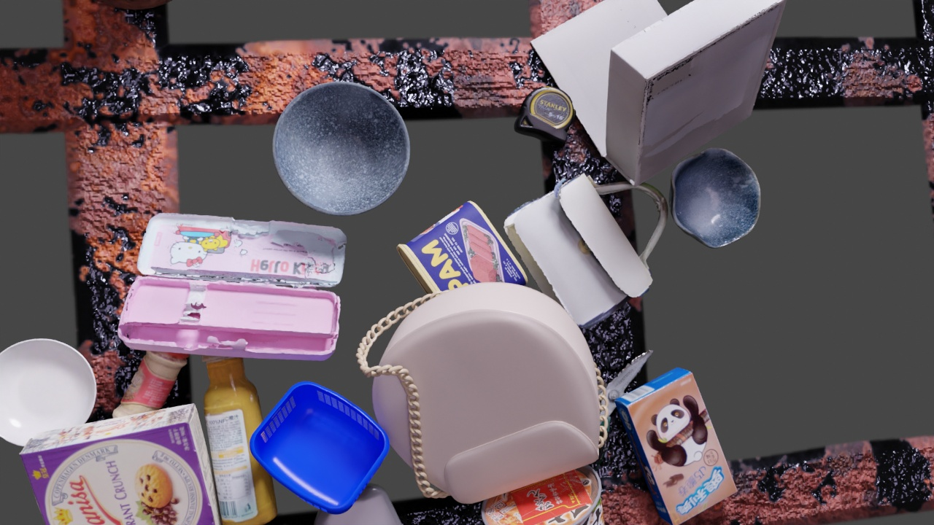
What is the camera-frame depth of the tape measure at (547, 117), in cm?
74.8
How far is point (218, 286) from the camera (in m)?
0.65
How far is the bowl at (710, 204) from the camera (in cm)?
76.2
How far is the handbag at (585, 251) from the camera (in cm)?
73.1
